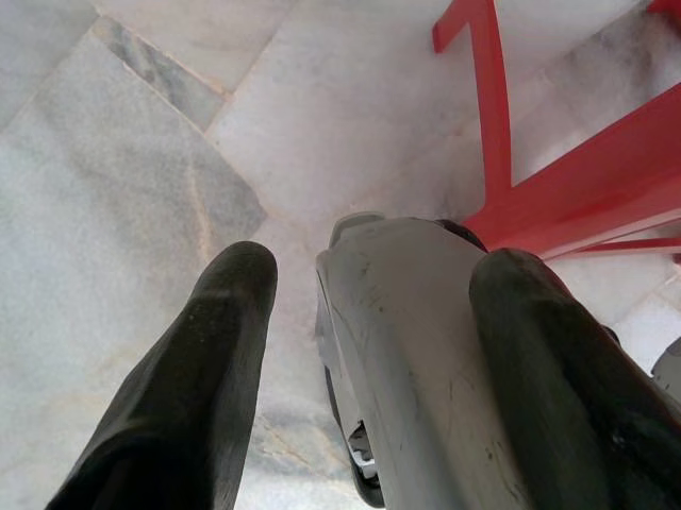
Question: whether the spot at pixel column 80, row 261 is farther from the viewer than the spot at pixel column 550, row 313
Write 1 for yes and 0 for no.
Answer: 1

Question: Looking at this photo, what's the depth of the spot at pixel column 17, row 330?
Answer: 525mm

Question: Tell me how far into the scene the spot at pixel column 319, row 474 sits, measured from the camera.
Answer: 523mm

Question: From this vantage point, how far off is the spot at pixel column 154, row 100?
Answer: 549mm

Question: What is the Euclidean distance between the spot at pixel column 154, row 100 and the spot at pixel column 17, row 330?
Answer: 328mm

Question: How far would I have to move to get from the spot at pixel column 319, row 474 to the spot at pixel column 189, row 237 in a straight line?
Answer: 328mm

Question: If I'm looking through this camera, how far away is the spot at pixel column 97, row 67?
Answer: 550mm

